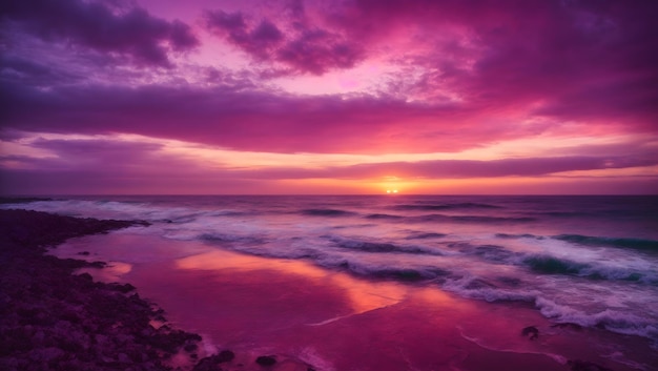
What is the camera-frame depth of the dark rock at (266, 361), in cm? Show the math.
Edge pixels: (255, 361), (276, 360)
Real size across the view ≈ 40.3 cm
Apparent size = √((276 − 255)² + (361 − 360)²) = 21 px
Focal length ≈ 370 px
Distance from the camera = focal length × real size / apparent size = 370 × 40.3 / 21 = 710.0 cm
